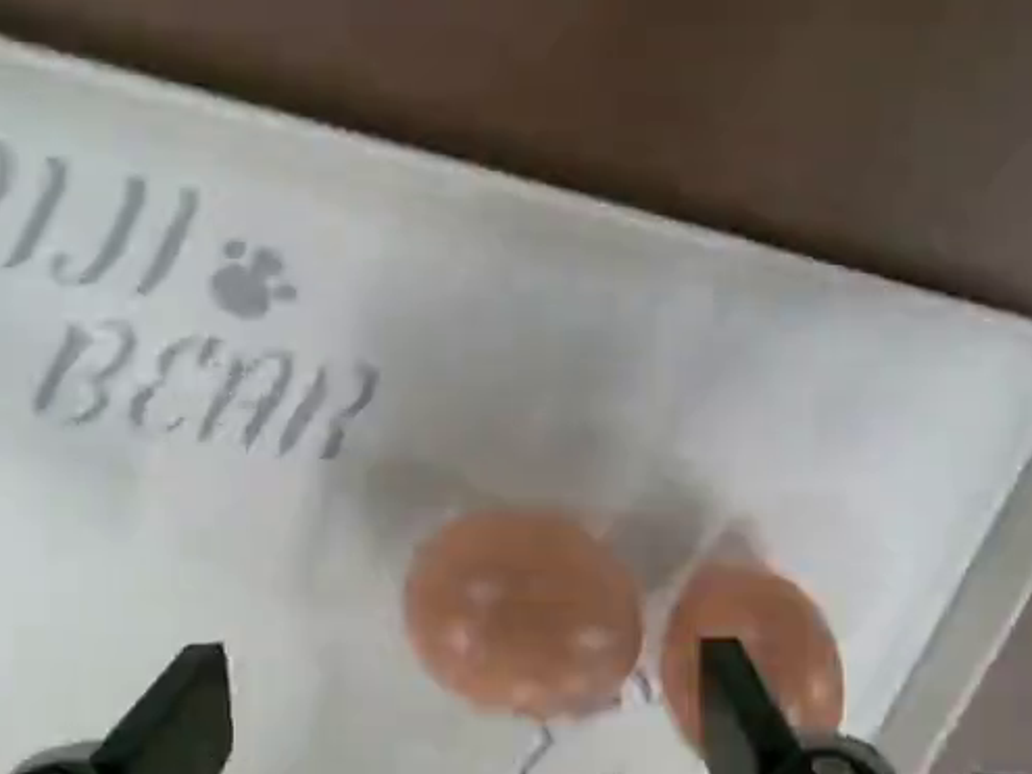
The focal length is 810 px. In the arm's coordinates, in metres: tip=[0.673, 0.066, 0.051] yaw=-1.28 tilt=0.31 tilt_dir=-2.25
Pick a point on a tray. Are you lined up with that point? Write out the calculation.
Tray: at (84, 238)
Spot straight below the gripper: (466, 621)
Error right in the picture: about -0.067 m
Error up in the picture: about 0.074 m
Picture right, in the arm's axes = (cos(yaw), sin(yaw)) = (cos(-1.28), sin(-1.28)) = (0.287, -0.958)
Picture up, in the arm's axes = (-sin(yaw), cos(yaw)) = (0.958, 0.287)
Move = error right * picture right + error up * picture up = -0.067 * (0.287, -0.958) + 0.074 * (0.958, 0.287) = (0.052, 0.085) m
Goal = tip + move = (0.673, 0.066) + (0.052, 0.085) = (0.725, 0.151) m
Length of the move = sqrt(0.052^2 + 0.085^2) = 0.100 m
Lined up (within 0.02 m)? 0.100 >= 0.02, so no
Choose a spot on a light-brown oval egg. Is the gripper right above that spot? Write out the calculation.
Light-brown oval egg: at (524, 618)
Spot straight below the gripper: (466, 621)
Error right in the picture: about 0.012 m
Error up in the picture: about 0.001 m
Picture right, in the arm's axes = (cos(yaw), sin(yaw)) = (cos(-1.28), sin(-1.28)) = (0.287, -0.958)
Picture up, in the arm's axes = (-sin(yaw), cos(yaw)) = (0.958, 0.287)
Move = error right * picture right + error up * picture up = 0.012 * (0.287, -0.958) + 0.001 * (0.958, 0.287) = (0.004, -0.011) m
Goal = tip + move = (0.673, 0.066) + (0.004, -0.011) = (0.677, 0.055) m
Length of the move = sqrt(0.004^2 + (-0.011)^2) = 0.012 m
Lined up (within 0.02 m)? 0.012 < 0.02, so yes
